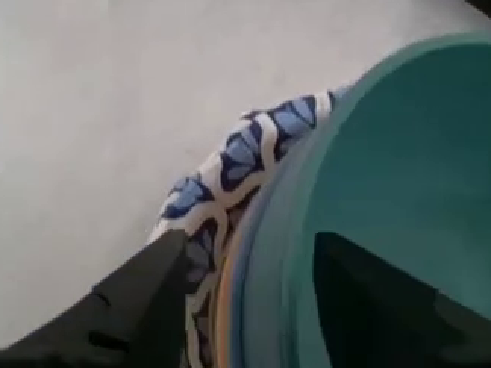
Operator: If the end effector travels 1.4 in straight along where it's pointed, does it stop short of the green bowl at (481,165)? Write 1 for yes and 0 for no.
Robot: 1
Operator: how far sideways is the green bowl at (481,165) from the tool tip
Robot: With respect to the gripper tips, the lateral displacement of the green bowl at (481,165) is 7.7 cm right.
